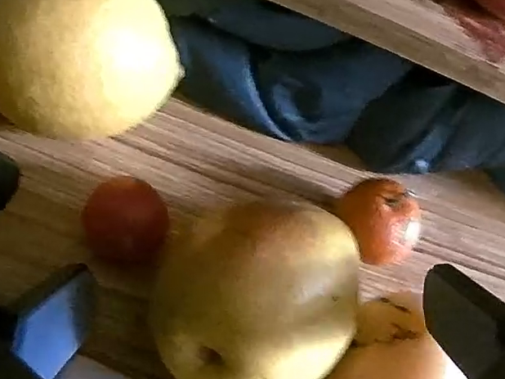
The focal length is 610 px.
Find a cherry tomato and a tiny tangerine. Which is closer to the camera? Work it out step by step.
Cherry tomato: pixel (126, 218), depth ≈ 16.8 cm
Tiny tangerine: pixel (382, 220), depth ≈ 19.4 cm
Compare the depths: 16.8 < 19.4
Closer to the camera: cherry tomato
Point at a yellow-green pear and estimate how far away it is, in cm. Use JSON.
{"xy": [255, 325], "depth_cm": 13.1}
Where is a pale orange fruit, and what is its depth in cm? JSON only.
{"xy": [390, 374], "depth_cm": 15.0}
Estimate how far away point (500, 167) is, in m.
0.24
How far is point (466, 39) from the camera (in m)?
0.19
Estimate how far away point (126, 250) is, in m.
0.17
